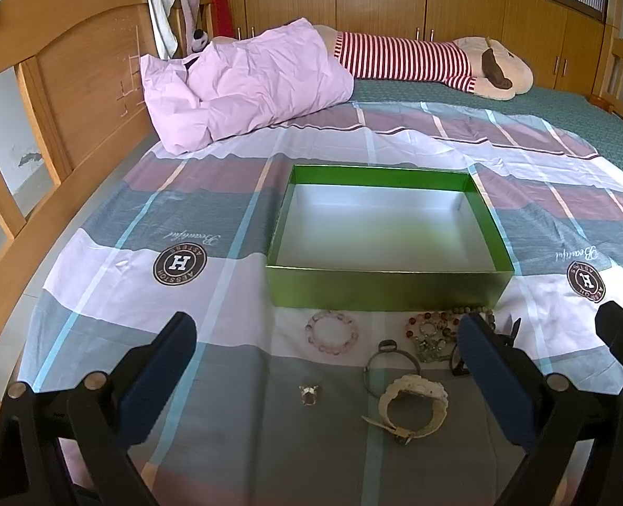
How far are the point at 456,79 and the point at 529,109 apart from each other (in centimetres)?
29.4

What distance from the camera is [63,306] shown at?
14.27 inches

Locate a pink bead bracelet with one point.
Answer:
(332, 333)

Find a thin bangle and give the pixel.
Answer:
[381, 364]

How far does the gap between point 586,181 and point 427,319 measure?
0.596 m

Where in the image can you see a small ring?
(310, 394)

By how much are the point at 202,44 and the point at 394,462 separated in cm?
108.0

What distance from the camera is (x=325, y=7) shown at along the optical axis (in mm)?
1025

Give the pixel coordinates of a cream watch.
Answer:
(413, 406)

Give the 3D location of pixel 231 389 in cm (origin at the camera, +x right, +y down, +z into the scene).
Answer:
(-8.2, 14.2, 30.4)

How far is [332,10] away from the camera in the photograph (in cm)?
103.4

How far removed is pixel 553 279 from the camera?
37.3 centimetres

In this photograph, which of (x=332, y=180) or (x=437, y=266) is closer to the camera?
(x=437, y=266)

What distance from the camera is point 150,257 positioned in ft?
1.431

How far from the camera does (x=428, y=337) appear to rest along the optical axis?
1.109 ft

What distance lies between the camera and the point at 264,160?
2.027 feet

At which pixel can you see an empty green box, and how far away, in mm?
[389,291], 337 mm

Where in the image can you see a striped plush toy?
[430,63]

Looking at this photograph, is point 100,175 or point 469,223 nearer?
point 469,223

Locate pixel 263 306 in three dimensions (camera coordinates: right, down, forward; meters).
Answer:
(-0.056, 0.064, 0.375)

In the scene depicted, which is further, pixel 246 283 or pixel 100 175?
pixel 100 175

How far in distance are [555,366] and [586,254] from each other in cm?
22.7

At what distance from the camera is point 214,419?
280 mm
